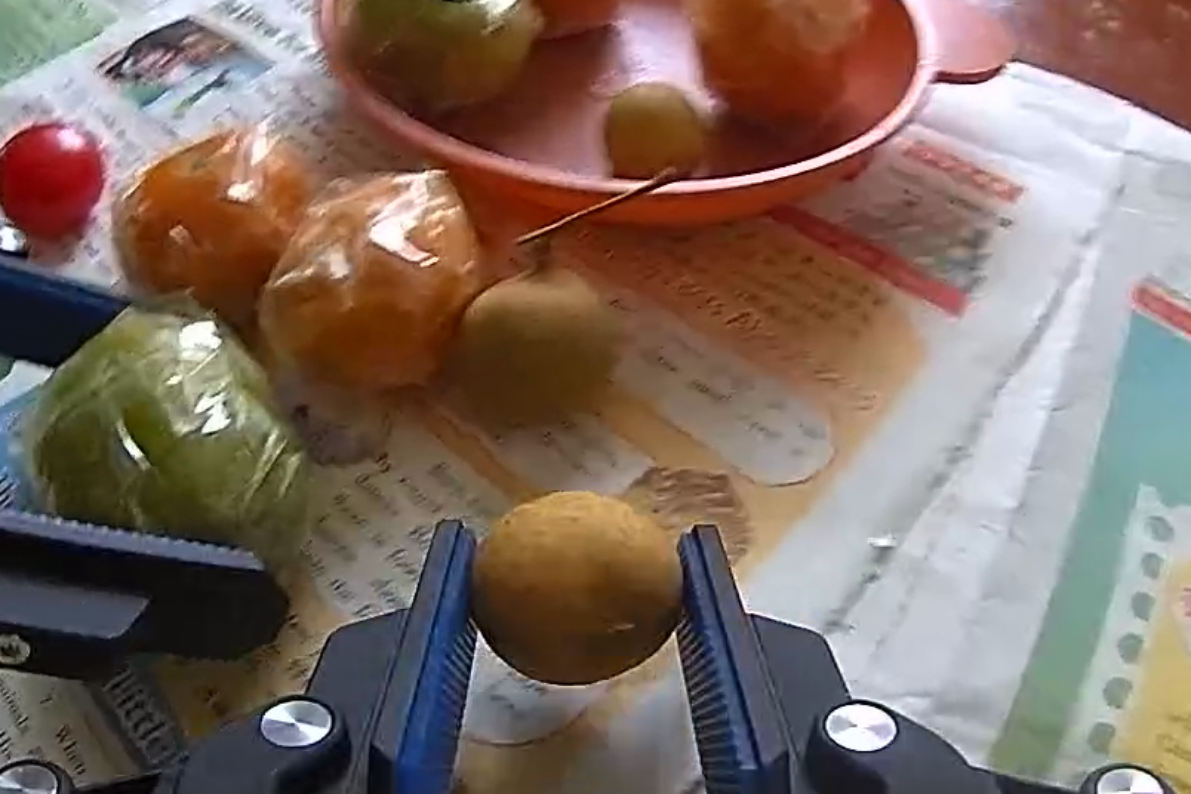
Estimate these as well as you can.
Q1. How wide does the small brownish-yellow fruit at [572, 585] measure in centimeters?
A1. 2.6

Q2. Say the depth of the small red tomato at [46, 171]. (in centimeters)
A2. 19.0

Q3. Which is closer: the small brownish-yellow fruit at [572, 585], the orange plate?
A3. small brownish-yellow fruit

